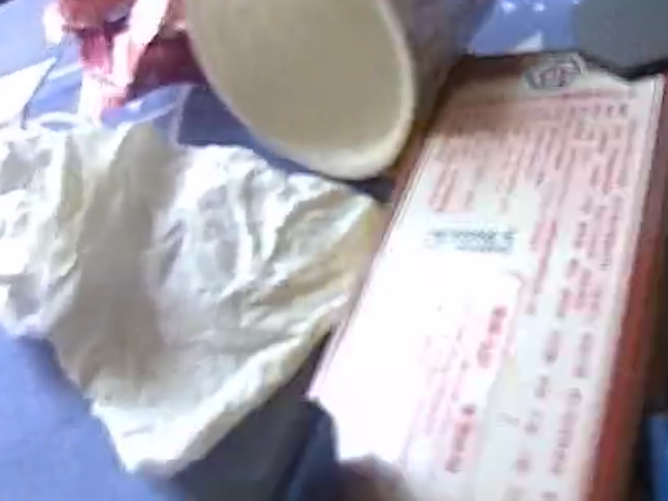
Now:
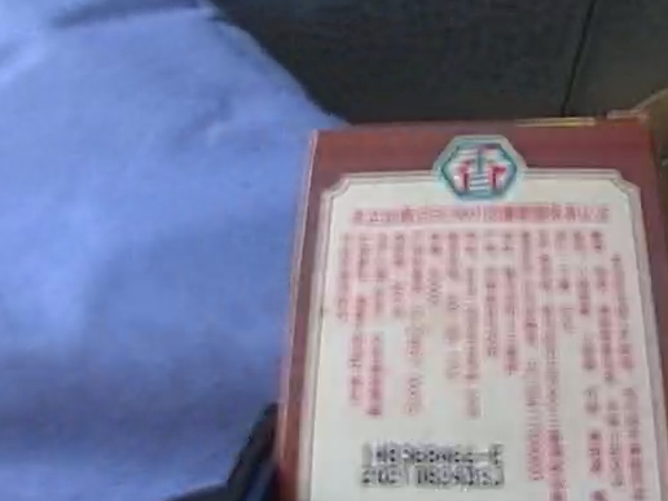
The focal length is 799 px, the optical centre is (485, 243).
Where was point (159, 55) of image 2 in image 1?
out of view
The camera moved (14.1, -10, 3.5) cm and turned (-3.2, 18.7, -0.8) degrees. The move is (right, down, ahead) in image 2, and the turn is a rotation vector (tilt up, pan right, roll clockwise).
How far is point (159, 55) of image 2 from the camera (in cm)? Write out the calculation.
In image 1: out of view, so can't triangulate
Depth by eye ≈ 27.5 cm
